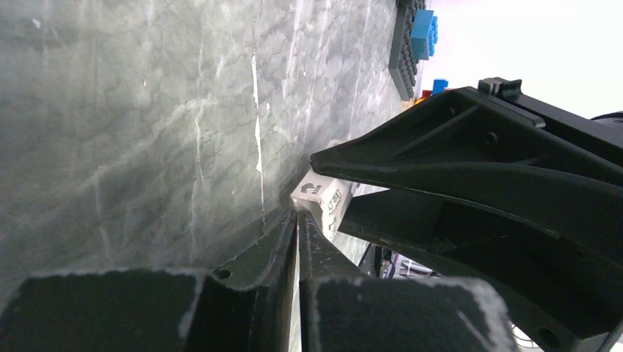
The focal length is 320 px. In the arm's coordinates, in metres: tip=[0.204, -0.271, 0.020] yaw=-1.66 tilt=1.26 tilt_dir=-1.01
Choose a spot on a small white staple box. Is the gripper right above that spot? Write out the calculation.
Small white staple box: pixel (321, 196)
Where the gripper would land: (297, 215)
Offset right in the picture ≈ -0.002 m
Offset up in the picture ≈ 0.012 m
Picture right, in the arm's axes = (cos(yaw), sin(yaw)) = (cos(-1.66), sin(-1.66)) = (-0.089, -0.996)
Picture up, in the arm's axes = (-sin(yaw), cos(yaw)) = (0.996, -0.089)
Move = offset right · picture right + offset up · picture up = -0.002 · (-0.089, -0.996) + 0.012 · (0.996, -0.089) = (0.012, 0.001) m
Target = tip + move = (0.204, -0.271) + (0.012, 0.001) = (0.216, -0.270) m
Length of the move = √(0.012² + 0.001²) = 0.012 m
Lined up (within 0.02 m)? 0.012 < 0.02, so yes
